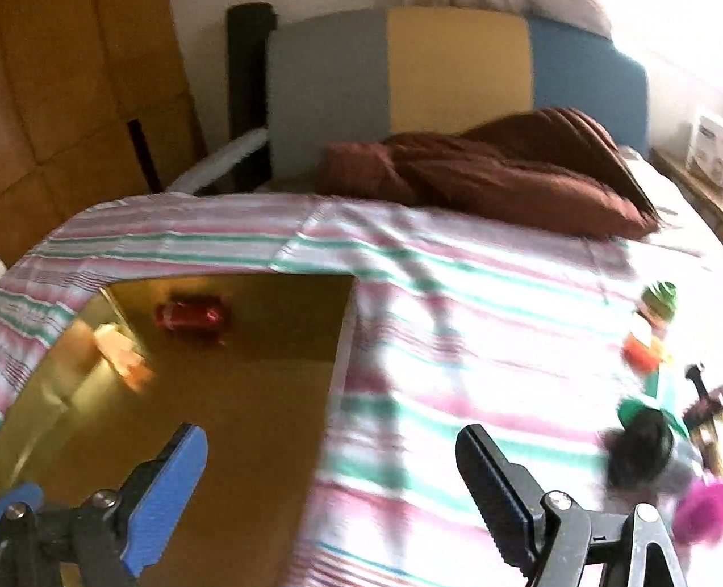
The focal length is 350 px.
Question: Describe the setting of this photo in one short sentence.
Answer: It's a bedroom, with a bed made up in a striped cover.

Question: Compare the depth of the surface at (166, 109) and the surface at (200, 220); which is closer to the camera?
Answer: the surface at (200, 220)

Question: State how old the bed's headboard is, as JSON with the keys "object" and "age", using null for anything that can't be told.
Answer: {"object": "headboard", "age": null}

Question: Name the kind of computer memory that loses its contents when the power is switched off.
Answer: Volatile memory, such as RAM

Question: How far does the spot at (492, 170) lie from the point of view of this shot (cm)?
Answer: around 40.8 cm

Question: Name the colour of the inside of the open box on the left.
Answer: Golden brown

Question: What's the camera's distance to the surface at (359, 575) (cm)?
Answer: around 13.6 cm

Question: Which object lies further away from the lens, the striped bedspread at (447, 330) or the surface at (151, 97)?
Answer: the surface at (151, 97)

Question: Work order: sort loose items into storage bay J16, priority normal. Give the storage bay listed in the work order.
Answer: J16

